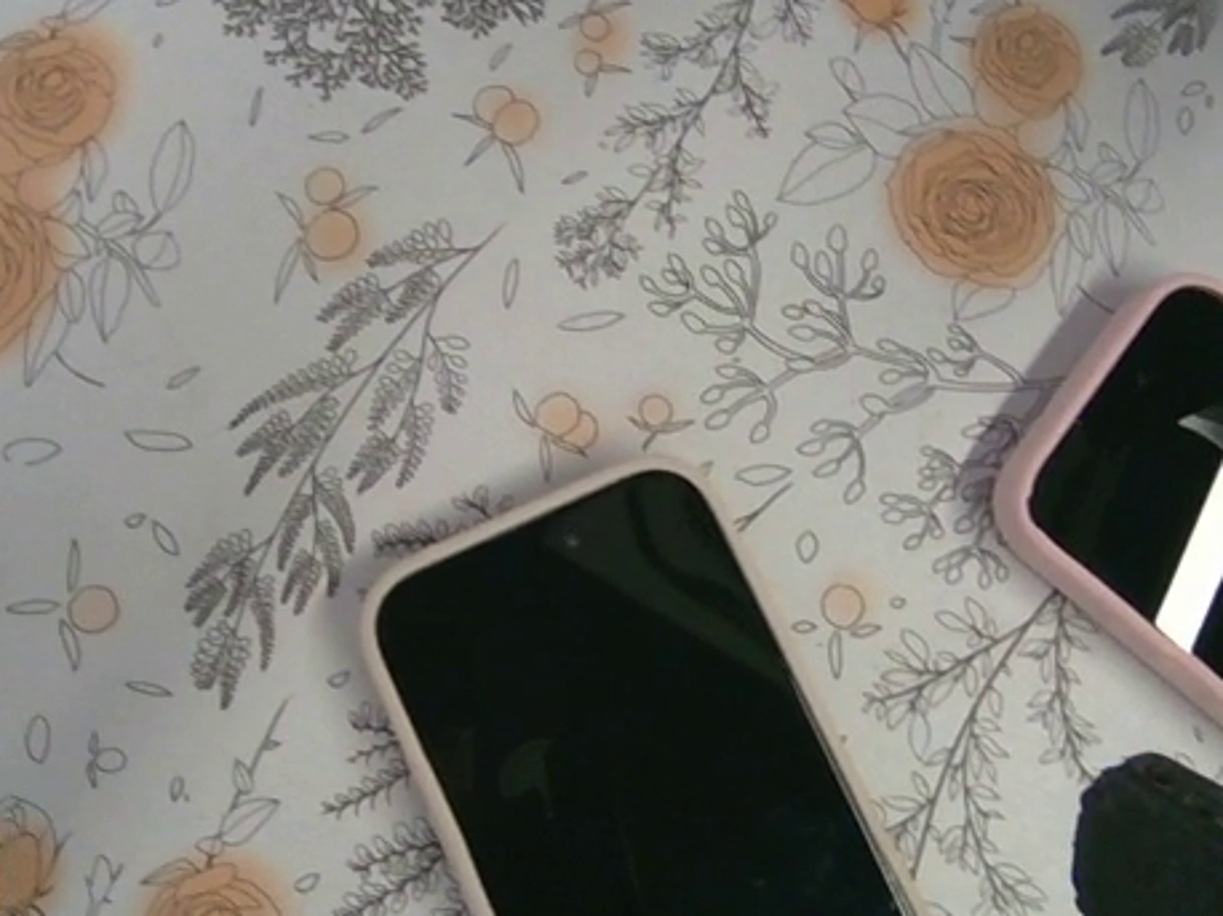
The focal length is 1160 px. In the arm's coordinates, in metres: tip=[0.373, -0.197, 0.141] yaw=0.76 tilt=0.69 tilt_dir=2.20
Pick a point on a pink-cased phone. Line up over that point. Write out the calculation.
Pink-cased phone: pixel (652, 759)
Going straight down, the gripper lands at: (464, 757)
Error right in the picture ≈ 0.035 m
Error up in the picture ≈ -0.001 m
Picture right, in the arm's axes = (cos(yaw), sin(yaw)) = (cos(0.76), sin(0.76)) = (0.725, 0.689)
Picture up, in the arm's axes = (-sin(yaw), cos(yaw)) = (-0.689, 0.725)
Move = error right × picture right + error up × picture up = 0.035 × (0.725, 0.689) + (-0.001) × (-0.689, 0.725) = (0.026, 0.023) m
New position = tip + move = (0.373, -0.197) + (0.026, 0.023) = (0.399, -0.174) m
Length of the move = √(0.026² + 0.023²) = 0.035 m
Lined up before the move (within 0.02 m)? 0.035 ≥ 0.02, so no
